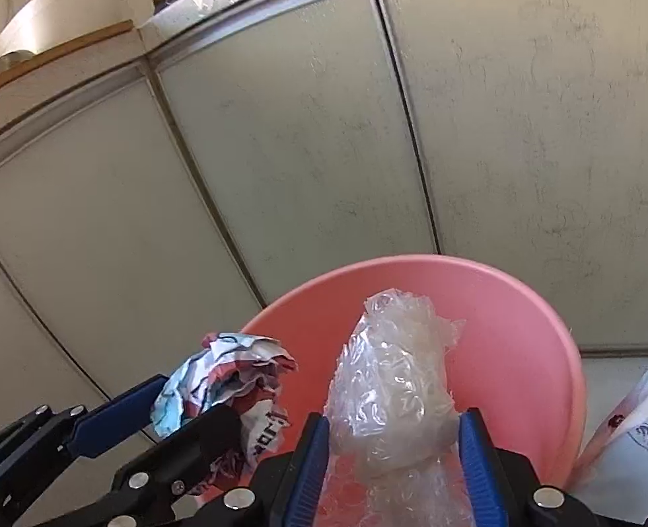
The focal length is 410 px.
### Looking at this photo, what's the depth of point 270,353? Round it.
About 16 centimeters

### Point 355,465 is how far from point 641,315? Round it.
About 67 centimeters

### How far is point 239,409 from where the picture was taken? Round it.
About 15 centimeters

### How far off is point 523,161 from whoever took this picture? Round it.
About 48 centimeters

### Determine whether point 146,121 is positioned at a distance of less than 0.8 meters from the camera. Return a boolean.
True

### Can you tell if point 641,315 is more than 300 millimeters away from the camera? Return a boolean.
True

